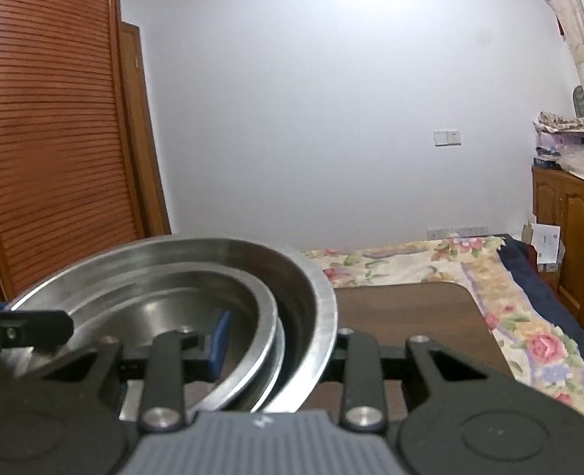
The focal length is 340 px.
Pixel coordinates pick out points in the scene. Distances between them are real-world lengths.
From the spot at pixel (x=317, y=187) to the spot at pixel (x=66, y=161) it is 1.5 metres.
From the lens, the spot at pixel (x=199, y=159) is about 2.3 metres away.
From where the picture was taken, the spot at pixel (x=227, y=58) is about 2.1 metres away.
Of the spot at pixel (x=66, y=161) and the spot at pixel (x=162, y=3), the one with the larger depth is the spot at pixel (x=162, y=3).
Between the spot at pixel (x=331, y=183) and the spot at pixel (x=520, y=326), the distance is 1.6 metres.
Relative to the camera, the spot at pixel (x=520, y=326) sits at a depth of 0.7 metres.
